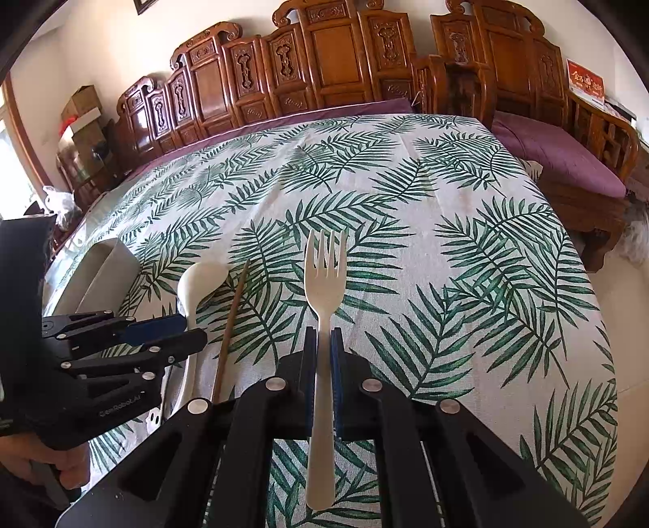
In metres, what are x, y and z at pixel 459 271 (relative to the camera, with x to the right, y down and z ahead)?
(0.108, -0.003, 0.177)

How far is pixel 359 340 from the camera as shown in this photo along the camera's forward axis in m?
0.161

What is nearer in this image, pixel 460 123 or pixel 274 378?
pixel 274 378

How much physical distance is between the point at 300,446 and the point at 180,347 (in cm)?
10.0

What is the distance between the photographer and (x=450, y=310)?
15.8 centimetres

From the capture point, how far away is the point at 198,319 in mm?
201

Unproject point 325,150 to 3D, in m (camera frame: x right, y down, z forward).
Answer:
(0.003, -0.196, 0.362)

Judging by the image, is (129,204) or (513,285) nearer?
(513,285)

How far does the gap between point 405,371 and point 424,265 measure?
0.088 m

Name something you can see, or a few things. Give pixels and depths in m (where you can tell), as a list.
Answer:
- tray [106, 268]
- white fork [325, 284]: 0.146 m
- carved wooden bench [325, 53]

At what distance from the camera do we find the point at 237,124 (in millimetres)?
1106

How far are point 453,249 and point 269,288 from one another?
0.160 meters

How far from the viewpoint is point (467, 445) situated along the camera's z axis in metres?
0.048

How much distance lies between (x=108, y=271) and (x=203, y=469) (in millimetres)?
291

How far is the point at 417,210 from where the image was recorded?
0.753 feet

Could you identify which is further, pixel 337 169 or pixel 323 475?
pixel 337 169

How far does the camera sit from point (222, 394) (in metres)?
0.153

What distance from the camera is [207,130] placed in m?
1.156
